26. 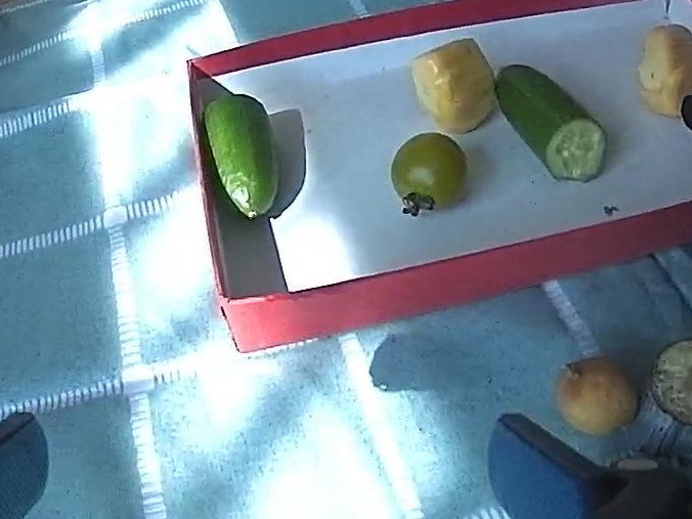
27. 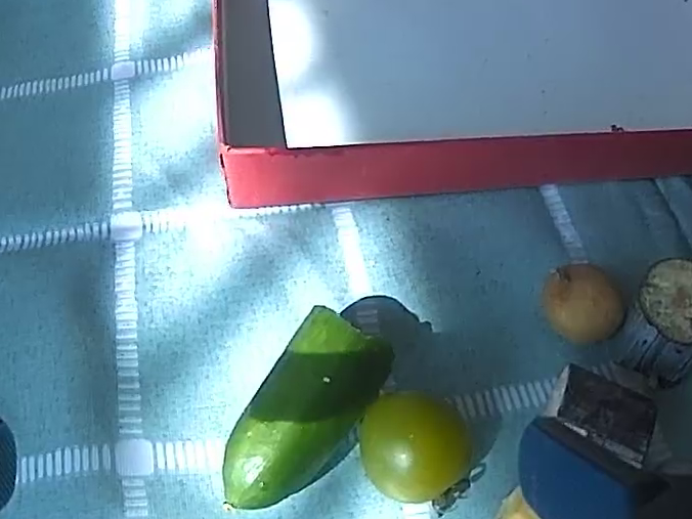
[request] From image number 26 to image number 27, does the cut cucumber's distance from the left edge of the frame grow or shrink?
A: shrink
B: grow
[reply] A
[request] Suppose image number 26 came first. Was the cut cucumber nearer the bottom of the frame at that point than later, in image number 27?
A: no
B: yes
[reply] A
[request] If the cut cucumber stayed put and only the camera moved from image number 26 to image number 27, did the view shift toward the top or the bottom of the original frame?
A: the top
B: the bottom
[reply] A
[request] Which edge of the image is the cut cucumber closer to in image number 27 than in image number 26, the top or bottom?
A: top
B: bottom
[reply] B
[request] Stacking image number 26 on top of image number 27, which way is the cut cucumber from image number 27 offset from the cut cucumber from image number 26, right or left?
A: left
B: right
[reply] A
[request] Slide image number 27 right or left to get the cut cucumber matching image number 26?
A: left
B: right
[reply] B
